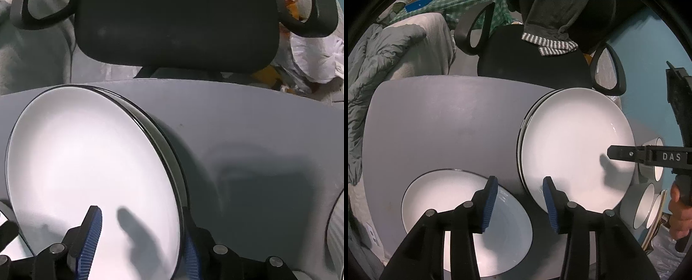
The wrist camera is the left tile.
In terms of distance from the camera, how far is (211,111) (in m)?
0.141

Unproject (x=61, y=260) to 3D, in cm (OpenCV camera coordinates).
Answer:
(-4.2, 4.7, 5.6)

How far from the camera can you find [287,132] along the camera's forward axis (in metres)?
0.134

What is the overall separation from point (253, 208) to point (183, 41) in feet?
1.055

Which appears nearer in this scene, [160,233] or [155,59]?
[160,233]

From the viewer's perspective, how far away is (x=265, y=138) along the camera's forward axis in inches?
5.40

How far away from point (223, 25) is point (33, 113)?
0.362 m

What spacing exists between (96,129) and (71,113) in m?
0.022

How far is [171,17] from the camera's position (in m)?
0.343

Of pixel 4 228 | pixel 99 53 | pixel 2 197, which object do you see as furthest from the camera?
pixel 99 53

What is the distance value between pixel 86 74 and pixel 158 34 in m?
0.644

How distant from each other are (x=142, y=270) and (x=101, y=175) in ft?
0.257

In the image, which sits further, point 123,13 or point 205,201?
point 123,13

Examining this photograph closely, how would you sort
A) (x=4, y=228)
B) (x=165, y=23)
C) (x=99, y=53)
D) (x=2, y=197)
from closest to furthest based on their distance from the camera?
(x=4, y=228) < (x=2, y=197) < (x=165, y=23) < (x=99, y=53)

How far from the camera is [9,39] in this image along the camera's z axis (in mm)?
468

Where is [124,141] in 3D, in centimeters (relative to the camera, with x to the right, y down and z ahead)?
(-2.9, 0.1, 12.0)

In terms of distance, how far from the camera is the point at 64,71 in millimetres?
812

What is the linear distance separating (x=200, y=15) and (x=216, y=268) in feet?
1.335

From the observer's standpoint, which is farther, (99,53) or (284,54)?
(284,54)

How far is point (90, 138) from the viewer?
0.130 metres

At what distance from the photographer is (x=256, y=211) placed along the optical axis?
0.469 ft

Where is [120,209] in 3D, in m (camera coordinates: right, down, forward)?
(-0.037, 0.052, 0.135)

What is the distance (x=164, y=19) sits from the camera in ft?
1.132
